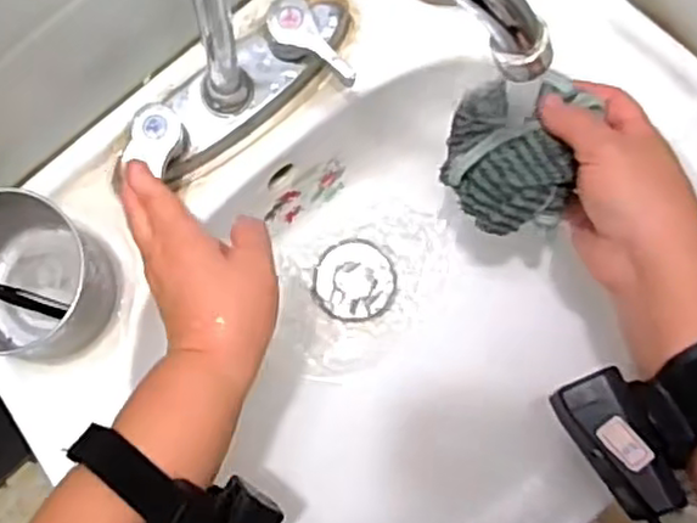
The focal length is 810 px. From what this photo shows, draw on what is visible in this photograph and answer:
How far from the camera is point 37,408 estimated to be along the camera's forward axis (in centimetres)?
49.7

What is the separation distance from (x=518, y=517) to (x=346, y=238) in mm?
242

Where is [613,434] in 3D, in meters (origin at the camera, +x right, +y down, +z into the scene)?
(0.122, 0.080, 0.383)

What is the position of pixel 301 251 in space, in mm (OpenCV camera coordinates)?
(-37, -8, 618)

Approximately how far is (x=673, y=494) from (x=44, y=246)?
385 millimetres

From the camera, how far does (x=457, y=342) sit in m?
0.594

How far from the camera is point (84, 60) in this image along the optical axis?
1.492 ft

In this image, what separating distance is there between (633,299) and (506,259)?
0.202 meters

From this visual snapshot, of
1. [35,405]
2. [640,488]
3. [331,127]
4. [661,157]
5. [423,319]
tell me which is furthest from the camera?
[423,319]

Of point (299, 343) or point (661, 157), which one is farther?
point (299, 343)

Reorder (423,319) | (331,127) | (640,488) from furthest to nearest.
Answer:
(423,319)
(331,127)
(640,488)

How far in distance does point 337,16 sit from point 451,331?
0.777ft

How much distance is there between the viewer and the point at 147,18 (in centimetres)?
48.4

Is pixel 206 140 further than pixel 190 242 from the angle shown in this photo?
Yes

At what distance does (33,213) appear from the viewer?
1.621 feet

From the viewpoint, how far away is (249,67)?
511mm

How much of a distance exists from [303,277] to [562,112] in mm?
246

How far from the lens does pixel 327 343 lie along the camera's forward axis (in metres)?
0.614

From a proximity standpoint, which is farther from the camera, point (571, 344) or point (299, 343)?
point (299, 343)

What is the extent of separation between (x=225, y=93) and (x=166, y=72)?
60 millimetres

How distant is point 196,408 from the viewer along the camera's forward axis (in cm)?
38.7

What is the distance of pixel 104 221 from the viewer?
1.662 ft

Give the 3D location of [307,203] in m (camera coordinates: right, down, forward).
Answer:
(-0.031, -0.043, 0.605)
